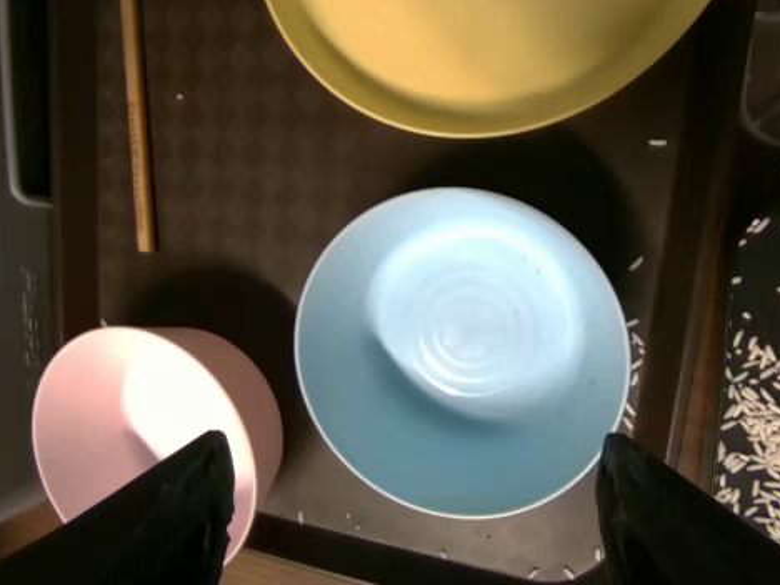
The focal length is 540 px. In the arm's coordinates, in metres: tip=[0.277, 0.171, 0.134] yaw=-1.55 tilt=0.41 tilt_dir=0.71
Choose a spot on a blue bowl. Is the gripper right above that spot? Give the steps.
Blue bowl: pixel (464, 342)
Where the gripper would land: (499, 328)
Error right in the picture: about -0.015 m
Error up in the picture: about -0.007 m
Picture right, in the arm's axes = (cos(yaw), sin(yaw)) = (cos(-1.55), sin(-1.55)) = (0.021, -1.000)
Picture up, in the arm's axes = (-sin(yaw), cos(yaw)) = (1.000, 0.021)
Move = error right * picture right + error up * picture up = -0.015 * (0.021, -1.000) + (-0.007) * (1.000, 0.021) = (-0.007, 0.015) m
Goal = tip + move = (0.277, 0.171) + (-0.007, 0.015) = (0.270, 0.186) m
Length of the move = sqrt((-0.007)^2 + 0.015^2) = 0.017 m
Lined up (within 0.02 m)? 0.017 < 0.02, so yes
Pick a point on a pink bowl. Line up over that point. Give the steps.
Pink bowl: pixel (132, 420)
Where the gripper would land: (499, 328)
Error right in the picture: about -0.195 m
Error up in the picture: about -0.064 m
Picture right, in the arm's axes = (cos(yaw), sin(yaw)) = (cos(-1.55), sin(-1.55)) = (0.021, -1.000)
Picture up, in the arm's axes = (-sin(yaw), cos(yaw)) = (1.000, 0.021)
Move = error right * picture right + error up * picture up = -0.195 * (0.021, -1.000) + (-0.064) * (1.000, 0.021) = (-0.068, 0.194) m
Goal = tip + move = (0.277, 0.171) + (-0.068, 0.194) = (0.209, 0.365) m
Length of the move = sqrt((-0.068)^2 + 0.194^2) = 0.206 m
Already lined up (within 0.02 m)? 0.206 >= 0.02, so no
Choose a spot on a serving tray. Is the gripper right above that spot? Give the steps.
Serving tray: pixel (249, 185)
Where the gripper would land: (499, 328)
Error right in the picture: about -0.119 m
Error up in the picture: about 0.061 m
Picture right, in the arm's axes = (cos(yaw), sin(yaw)) = (cos(-1.55), sin(-1.55)) = (0.021, -1.000)
Picture up, in the arm's axes = (-sin(yaw), cos(yaw)) = (1.000, 0.021)
Move = error right * picture right + error up * picture up = -0.119 * (0.021, -1.000) + 0.061 * (1.000, 0.021) = (0.059, 0.120) m
Goal = tip + move = (0.277, 0.171) + (0.059, 0.120) = (0.336, 0.291) m
Length of the move = sqrt(0.059^2 + 0.120^2) = 0.134 m
Lined up (within 0.02 m)? 0.134 >= 0.02, so no
